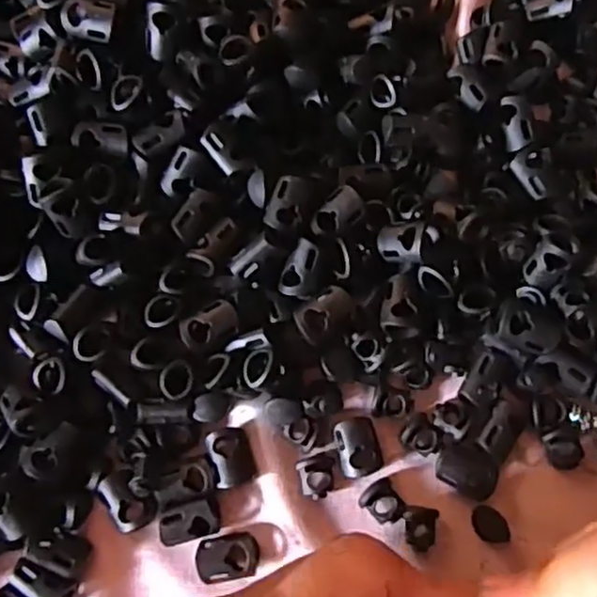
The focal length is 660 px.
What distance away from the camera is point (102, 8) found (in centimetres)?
23.4

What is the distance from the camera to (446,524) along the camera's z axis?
0.224 meters

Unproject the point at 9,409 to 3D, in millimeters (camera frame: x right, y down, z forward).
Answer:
(-95, 37, 222)

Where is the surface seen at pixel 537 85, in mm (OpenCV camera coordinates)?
(89, -80, 245)

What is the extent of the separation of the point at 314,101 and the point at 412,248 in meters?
0.069

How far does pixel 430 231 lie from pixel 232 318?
0.072 m

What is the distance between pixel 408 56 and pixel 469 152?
4.4 centimetres

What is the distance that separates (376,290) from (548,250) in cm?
5.7

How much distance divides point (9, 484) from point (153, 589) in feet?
0.193

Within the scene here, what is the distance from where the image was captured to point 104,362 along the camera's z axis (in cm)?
22.8

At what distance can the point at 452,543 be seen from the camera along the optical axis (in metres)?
0.222

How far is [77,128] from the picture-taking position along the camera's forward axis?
23.5cm

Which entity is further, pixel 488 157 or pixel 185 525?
pixel 488 157

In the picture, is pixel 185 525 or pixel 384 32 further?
pixel 384 32

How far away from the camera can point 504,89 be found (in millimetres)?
248

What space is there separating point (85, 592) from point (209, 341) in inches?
3.65

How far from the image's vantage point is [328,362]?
0.738 feet

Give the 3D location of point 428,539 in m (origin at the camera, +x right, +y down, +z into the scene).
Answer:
(0.044, 0.081, 0.222)

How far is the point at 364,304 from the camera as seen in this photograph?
0.222 meters

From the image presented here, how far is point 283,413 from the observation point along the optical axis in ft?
0.748
